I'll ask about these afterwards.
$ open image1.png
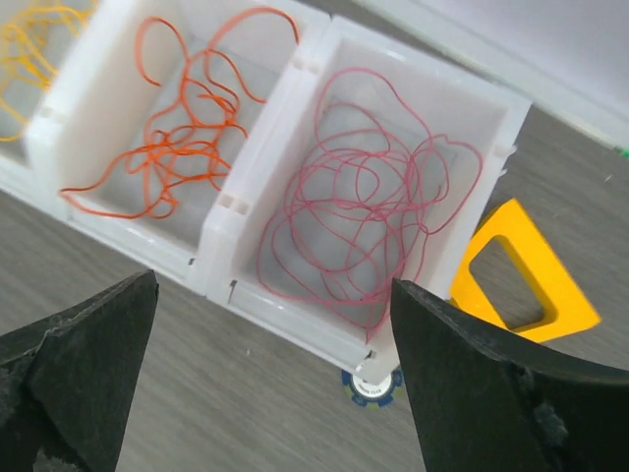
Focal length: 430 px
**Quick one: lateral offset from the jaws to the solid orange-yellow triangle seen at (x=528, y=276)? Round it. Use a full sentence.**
For the fingers to line up with the solid orange-yellow triangle seen at (x=528, y=276), the hand should shift 17 centimetres to the right.

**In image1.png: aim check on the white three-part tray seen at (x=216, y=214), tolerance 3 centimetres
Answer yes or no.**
no

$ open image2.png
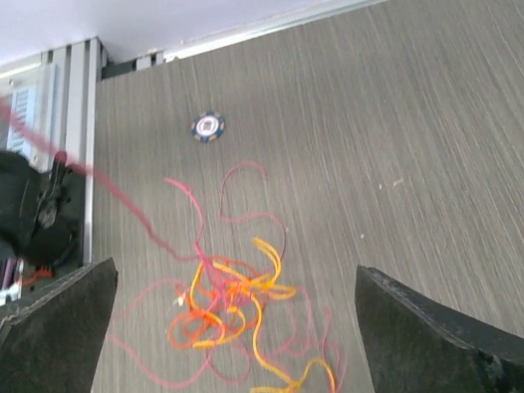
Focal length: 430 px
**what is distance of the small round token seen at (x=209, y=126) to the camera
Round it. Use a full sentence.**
The z-distance from the camera to the small round token seen at (x=209, y=126) is 51 centimetres.

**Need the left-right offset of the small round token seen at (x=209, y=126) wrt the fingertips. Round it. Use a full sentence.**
In the left-right direction, the small round token seen at (x=209, y=126) is displaced from the claw by 4 centimetres to the left.

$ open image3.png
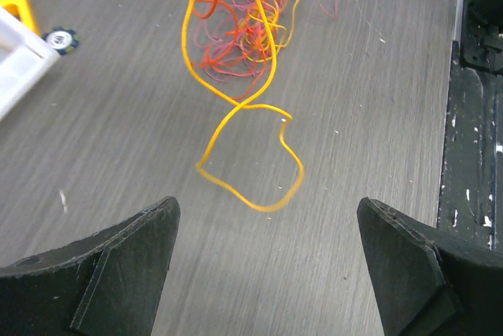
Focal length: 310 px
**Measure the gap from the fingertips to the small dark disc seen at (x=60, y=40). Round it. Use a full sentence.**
The distance from the fingertips to the small dark disc seen at (x=60, y=40) is 37 centimetres.

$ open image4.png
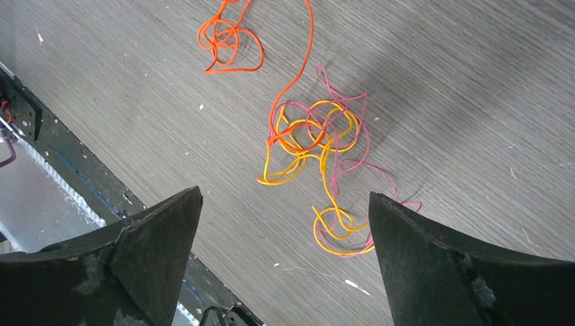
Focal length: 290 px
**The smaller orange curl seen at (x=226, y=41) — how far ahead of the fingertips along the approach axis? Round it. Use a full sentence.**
The fingertips would draw even with the smaller orange curl seen at (x=226, y=41) after a forward move of 17 centimetres.

